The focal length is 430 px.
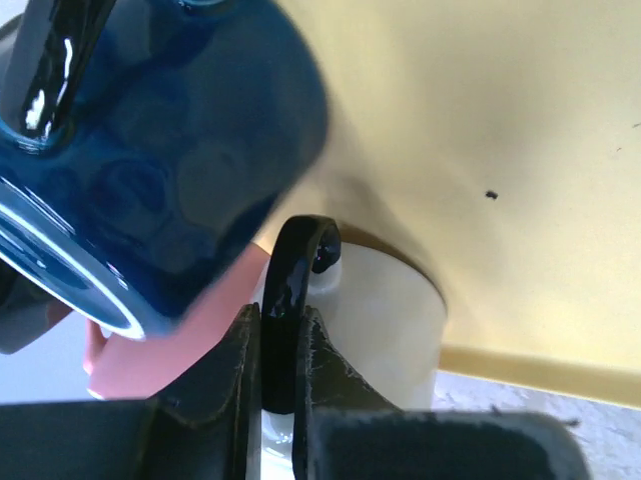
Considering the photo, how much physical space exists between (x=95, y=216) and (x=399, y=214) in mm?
107

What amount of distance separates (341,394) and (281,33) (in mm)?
97

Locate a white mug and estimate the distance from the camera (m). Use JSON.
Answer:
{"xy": [378, 310], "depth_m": 0.162}

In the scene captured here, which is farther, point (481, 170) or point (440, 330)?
point (440, 330)

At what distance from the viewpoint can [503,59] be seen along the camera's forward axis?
0.104 m

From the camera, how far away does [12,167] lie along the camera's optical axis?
81mm

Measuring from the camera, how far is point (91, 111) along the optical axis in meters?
0.089

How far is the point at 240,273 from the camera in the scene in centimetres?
22.6

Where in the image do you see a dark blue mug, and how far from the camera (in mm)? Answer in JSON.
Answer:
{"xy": [127, 170], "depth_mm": 93}

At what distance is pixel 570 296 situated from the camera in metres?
0.152

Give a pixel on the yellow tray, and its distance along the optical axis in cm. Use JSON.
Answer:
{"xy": [558, 200], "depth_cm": 12.5}

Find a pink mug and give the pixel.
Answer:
[167, 340]

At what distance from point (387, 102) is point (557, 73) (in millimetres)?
45

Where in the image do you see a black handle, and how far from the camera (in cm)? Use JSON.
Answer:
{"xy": [289, 290], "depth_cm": 12.0}

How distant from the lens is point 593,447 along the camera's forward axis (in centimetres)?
23.1

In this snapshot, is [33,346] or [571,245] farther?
[33,346]

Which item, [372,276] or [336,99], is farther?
[372,276]

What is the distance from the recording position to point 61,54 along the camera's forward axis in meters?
0.075

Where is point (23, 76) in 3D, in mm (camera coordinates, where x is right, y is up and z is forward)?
(-54, 30, 77)

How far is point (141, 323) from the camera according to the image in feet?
0.352

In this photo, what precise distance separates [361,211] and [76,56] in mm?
115

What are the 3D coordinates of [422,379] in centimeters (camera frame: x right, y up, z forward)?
(4.0, -5.5, 17.1)
